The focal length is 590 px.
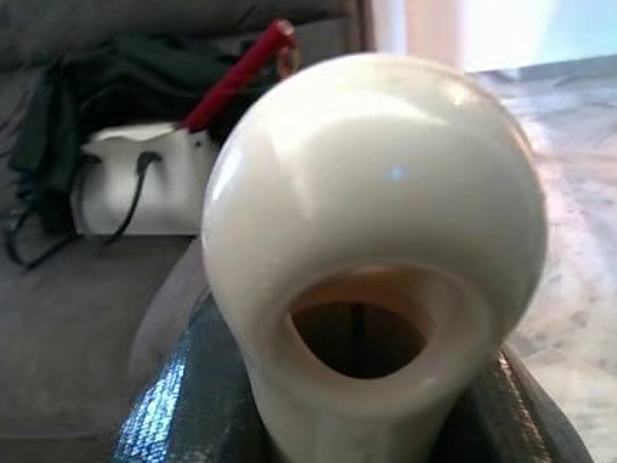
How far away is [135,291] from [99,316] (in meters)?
0.062

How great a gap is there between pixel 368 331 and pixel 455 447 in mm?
16

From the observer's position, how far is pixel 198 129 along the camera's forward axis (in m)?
0.943

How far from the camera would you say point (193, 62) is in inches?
37.74

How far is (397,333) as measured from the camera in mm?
65

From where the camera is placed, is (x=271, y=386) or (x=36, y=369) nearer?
(x=271, y=386)

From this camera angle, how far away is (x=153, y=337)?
67.7 cm

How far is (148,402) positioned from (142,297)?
814mm

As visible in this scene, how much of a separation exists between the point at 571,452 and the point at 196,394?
0.132 ft

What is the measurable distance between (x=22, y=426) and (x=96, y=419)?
0.126m

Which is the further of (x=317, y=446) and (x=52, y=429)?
(x=52, y=429)

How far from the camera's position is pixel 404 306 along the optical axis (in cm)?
6.3

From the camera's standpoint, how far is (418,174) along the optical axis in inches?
2.32

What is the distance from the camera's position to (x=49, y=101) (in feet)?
3.171

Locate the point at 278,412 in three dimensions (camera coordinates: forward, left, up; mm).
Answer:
(60, 3, -19)

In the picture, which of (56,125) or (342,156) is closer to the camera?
(342,156)

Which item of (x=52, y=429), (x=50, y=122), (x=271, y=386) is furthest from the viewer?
(x=50, y=122)

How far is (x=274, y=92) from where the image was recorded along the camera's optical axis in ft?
0.222

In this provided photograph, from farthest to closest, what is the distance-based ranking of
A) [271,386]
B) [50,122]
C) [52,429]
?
1. [50,122]
2. [52,429]
3. [271,386]

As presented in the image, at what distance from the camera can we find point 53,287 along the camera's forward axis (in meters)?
0.891

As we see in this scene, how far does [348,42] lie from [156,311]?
2.104 ft

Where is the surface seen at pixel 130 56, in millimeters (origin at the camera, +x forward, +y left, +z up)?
(954, 290, 285)

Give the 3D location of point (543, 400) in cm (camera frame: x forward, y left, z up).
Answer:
(6.6, -2.6, -1.9)
